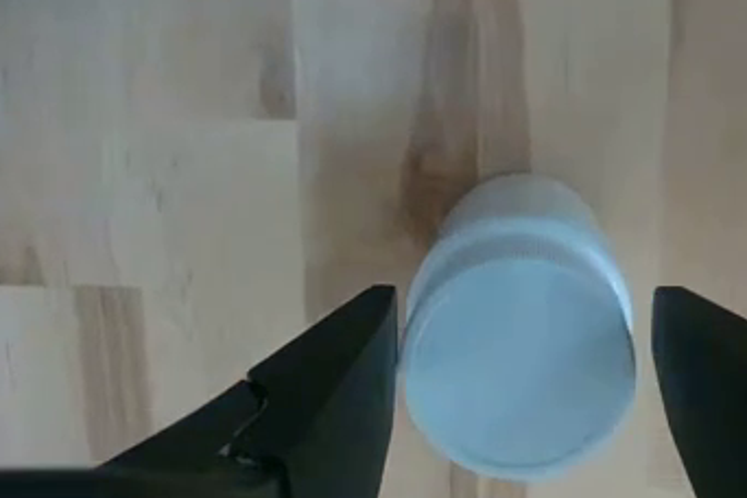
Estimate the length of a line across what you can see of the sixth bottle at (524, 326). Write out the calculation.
Actual span ≈ 3.2 cm
Opposite edges: (407, 326), (632, 326)
Span in the image = 632 - 407 = 225 px
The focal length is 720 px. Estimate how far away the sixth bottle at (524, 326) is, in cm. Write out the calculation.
Distance from the camera = focal length * actual span / span in the image = 720 * 3.2 / 225 = 10.2 cm
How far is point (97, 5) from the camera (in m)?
0.174
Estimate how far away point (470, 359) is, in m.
0.103
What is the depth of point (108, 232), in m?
0.184
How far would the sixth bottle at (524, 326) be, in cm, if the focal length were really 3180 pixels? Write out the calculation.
Distance from the camera = focal length * actual span / span in the image = 3180 * 3.2 / 225 = 45.2 cm
